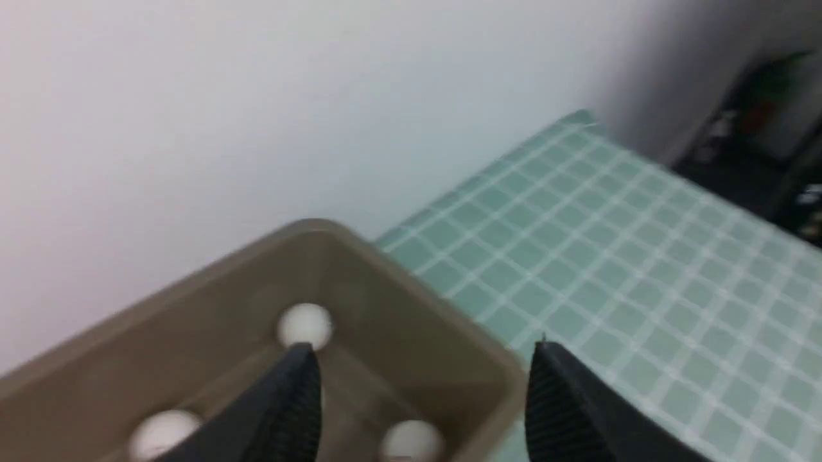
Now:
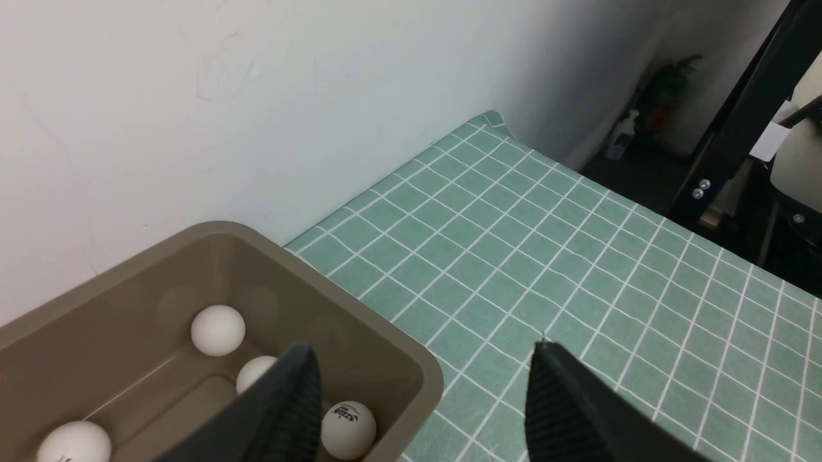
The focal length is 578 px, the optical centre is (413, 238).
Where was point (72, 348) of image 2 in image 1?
[173, 336]
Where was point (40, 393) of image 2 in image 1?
[142, 378]
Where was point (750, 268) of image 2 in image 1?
out of view
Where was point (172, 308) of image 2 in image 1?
[265, 302]
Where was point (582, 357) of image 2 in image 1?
[679, 369]
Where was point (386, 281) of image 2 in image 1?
[472, 281]
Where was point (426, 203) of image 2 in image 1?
[512, 204]
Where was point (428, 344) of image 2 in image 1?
[512, 347]
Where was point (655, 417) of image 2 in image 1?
[761, 439]
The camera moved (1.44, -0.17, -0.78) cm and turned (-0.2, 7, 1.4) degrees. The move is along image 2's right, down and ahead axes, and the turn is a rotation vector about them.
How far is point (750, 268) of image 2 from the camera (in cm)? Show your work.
Same point in image 1: out of view, so can't triangulate
Estimated depth ≈ 73.3 cm
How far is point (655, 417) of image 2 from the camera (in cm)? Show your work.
Same point in image 1: (761, 439)
Lens distortion: small
With the camera's turn undone = (761, 439) rotated by (0.2, -7, -1.4) degrees = (675, 417)
Disparity in x = 675 - 655 = 20 px
Pixels from centre = 675 - 413 = 262 px
Depth = (focal length × move right - pixels from centre × move ahead) / disparity = (578 × 1.44 - 262 × (-0.78)) / 20 = (832.32 - (-204.36)) / 20 = 1036.68 / 20 = 51.8 cm
